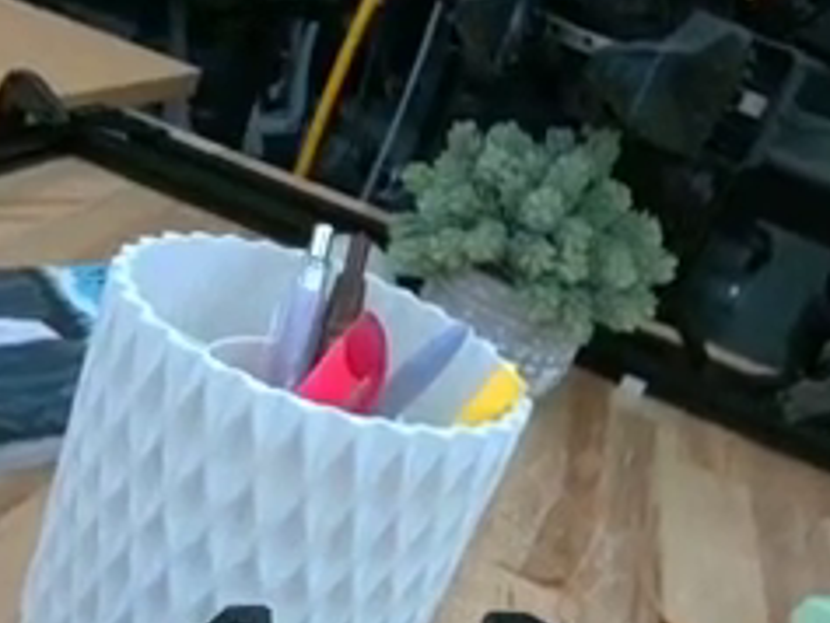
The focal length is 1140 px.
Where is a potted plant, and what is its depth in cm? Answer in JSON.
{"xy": [530, 246], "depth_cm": 56.8}
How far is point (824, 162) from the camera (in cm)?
98.6
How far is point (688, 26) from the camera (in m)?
0.515
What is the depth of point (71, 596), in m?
0.300
